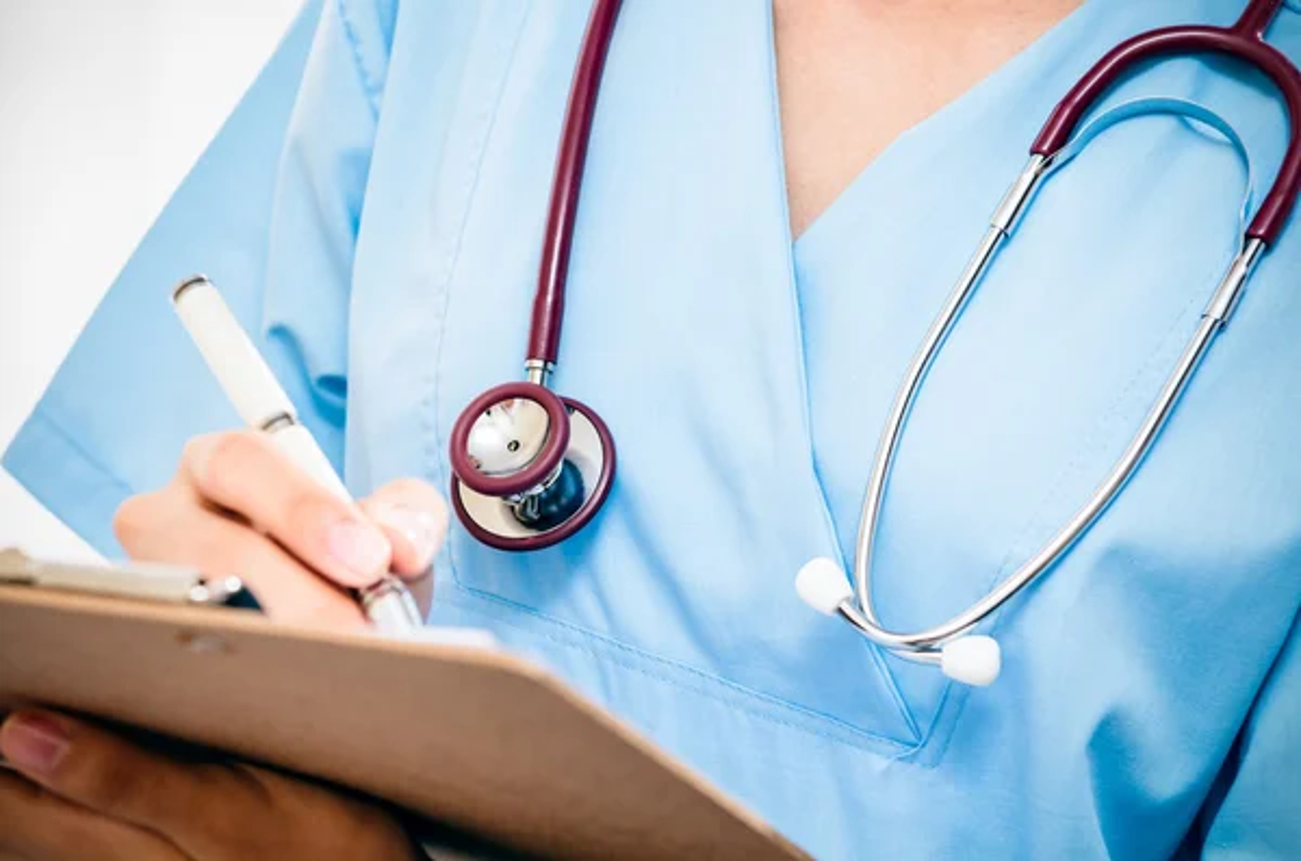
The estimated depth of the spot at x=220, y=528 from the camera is 427 millimeters.
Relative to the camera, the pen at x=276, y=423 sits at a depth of 436 millimeters.
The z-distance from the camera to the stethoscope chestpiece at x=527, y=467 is 458 millimeters.
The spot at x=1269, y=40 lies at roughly 475 millimeters from the camera.
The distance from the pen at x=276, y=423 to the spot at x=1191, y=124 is 274 millimeters.
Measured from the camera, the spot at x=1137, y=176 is 473 millimeters away.
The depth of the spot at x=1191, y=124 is 478 millimeters.
